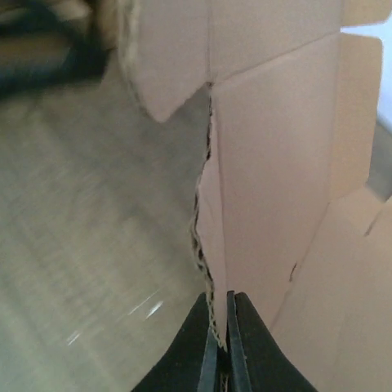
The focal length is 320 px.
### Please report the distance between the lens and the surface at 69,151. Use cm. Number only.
32.4

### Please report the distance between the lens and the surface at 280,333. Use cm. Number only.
26.3

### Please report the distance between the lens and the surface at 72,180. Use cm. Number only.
30.9

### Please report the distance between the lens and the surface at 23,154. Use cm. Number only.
31.1

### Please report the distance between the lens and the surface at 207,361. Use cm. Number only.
6.3

